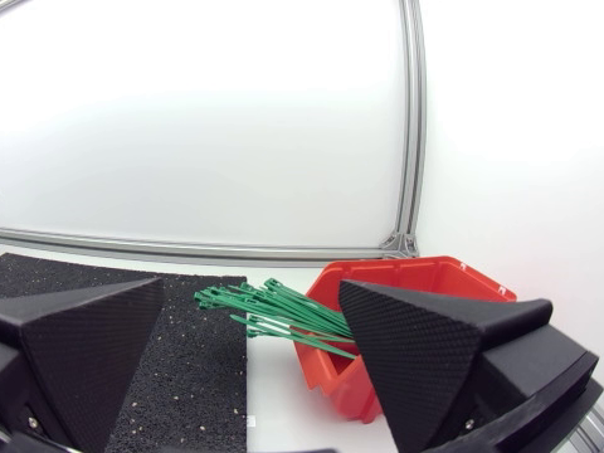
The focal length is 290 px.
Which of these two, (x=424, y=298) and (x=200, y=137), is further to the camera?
(x=200, y=137)

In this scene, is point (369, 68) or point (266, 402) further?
point (369, 68)

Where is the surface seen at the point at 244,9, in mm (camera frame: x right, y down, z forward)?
(-108, -486, 497)

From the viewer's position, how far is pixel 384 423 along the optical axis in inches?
9.27

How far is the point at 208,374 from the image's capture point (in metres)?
0.271

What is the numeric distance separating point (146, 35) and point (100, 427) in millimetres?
702

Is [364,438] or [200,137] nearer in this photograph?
[364,438]

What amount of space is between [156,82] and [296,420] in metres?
0.652

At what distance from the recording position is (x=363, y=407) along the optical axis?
0.232 meters

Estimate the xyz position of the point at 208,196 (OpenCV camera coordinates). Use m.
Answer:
(-0.203, -0.064, 0.598)

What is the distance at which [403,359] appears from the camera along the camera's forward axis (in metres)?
0.068

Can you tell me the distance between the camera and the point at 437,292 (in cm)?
36.9

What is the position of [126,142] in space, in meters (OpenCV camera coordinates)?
(-0.384, -0.186, 0.527)

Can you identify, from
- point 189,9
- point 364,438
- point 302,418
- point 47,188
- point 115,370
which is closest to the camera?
point 115,370

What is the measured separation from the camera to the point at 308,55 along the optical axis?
557 millimetres

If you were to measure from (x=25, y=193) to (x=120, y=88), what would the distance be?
40.1cm

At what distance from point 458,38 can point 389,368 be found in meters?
0.608

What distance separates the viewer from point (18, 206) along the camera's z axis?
19.36 inches

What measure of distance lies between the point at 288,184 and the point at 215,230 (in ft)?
0.636

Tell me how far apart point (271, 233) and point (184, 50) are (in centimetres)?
46.0

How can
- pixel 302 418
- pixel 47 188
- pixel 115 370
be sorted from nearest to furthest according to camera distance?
pixel 115 370 → pixel 302 418 → pixel 47 188

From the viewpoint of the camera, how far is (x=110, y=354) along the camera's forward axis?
0.193ft

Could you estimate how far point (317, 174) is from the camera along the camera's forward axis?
0.631 m
